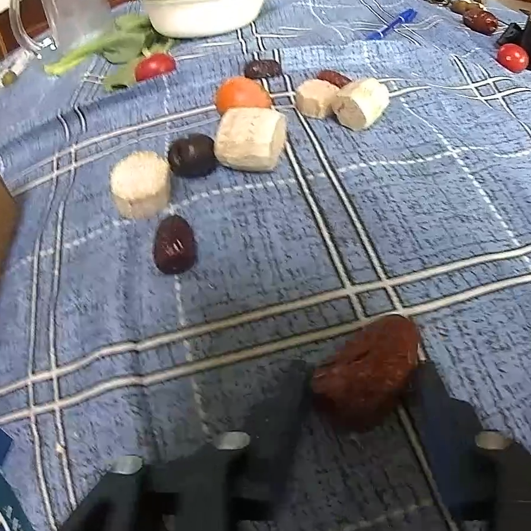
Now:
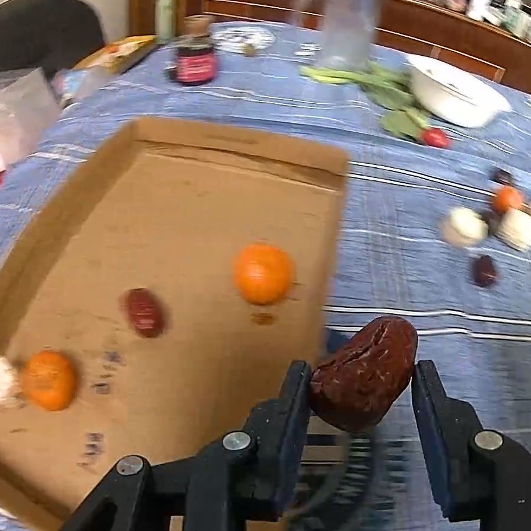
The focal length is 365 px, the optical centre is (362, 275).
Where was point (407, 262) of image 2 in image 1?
[65, 283]
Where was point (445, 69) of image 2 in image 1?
out of view
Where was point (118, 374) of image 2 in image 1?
out of view
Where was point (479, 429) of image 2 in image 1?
on the gripper
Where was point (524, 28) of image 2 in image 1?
out of view
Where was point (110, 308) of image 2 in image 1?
out of view
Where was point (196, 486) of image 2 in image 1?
on the gripper
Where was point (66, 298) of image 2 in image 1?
out of view
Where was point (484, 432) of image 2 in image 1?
on the gripper
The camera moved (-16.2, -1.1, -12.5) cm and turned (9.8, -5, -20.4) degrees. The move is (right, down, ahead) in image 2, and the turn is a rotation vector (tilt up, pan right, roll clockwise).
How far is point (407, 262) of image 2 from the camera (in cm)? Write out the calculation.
Match in image 1: (65, 283)
Lens distortion: too large to triangulate
Estimated depth: about 27.2 cm
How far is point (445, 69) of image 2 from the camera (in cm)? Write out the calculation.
Match in image 1: out of view, so can't triangulate
Estimated depth: about 47.1 cm
